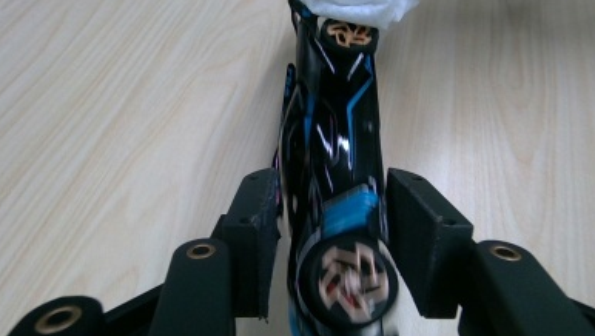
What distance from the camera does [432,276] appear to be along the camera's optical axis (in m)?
0.071

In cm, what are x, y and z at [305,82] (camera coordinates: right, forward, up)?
(0.2, 9.7, 2.5)

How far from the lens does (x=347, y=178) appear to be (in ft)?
0.268

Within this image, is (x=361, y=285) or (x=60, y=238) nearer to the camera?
(x=361, y=285)

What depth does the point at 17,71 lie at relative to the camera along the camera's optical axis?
21.3 centimetres

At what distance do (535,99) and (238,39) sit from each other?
7.18 inches

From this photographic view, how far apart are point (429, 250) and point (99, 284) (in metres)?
0.141

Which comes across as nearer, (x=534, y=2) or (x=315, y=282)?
(x=315, y=282)

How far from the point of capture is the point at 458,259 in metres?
0.070

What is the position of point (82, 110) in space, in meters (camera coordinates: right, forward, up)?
(-0.124, 0.195, 0.033)

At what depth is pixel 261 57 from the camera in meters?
0.211

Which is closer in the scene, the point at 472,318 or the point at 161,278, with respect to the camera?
the point at 472,318

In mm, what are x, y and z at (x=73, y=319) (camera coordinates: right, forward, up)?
(-36, 54, -25)

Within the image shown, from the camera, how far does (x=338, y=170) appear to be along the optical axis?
0.273ft

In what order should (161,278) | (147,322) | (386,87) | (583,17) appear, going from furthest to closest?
(583,17), (386,87), (161,278), (147,322)

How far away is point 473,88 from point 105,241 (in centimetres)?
21.1

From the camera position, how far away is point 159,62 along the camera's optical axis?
8.35 inches

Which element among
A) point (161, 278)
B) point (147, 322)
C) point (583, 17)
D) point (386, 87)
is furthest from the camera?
point (583, 17)

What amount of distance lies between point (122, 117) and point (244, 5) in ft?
0.380

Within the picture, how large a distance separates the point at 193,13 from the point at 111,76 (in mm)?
72

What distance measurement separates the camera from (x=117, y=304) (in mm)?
140

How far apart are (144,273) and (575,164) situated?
0.702 feet

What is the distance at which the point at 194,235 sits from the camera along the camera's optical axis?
0.155 meters
